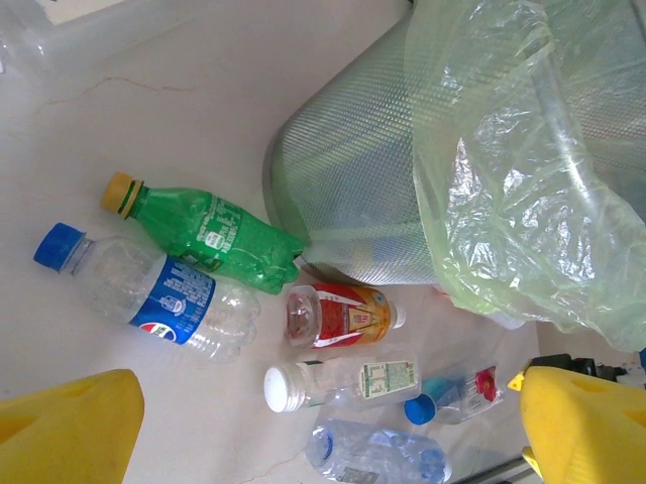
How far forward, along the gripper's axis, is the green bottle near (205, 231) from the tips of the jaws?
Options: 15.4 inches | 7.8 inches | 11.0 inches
7.8 inches
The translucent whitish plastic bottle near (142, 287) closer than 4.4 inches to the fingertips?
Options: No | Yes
No
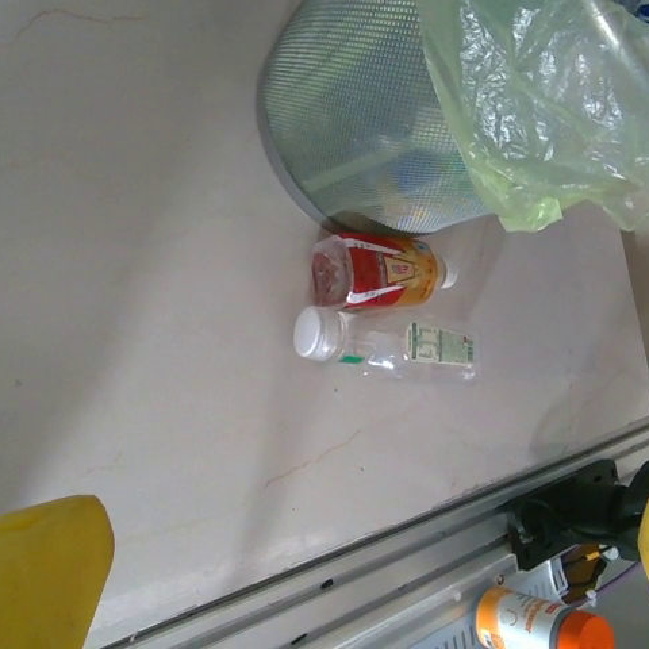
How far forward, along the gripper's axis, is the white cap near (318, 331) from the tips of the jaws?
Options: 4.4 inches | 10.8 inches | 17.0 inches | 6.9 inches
10.8 inches
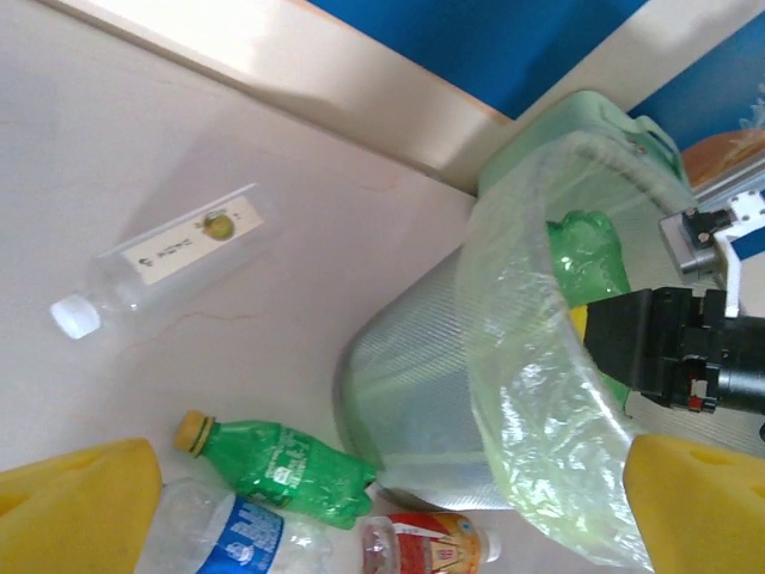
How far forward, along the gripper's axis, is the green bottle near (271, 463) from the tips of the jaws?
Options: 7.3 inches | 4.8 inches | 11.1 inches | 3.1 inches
7.3 inches
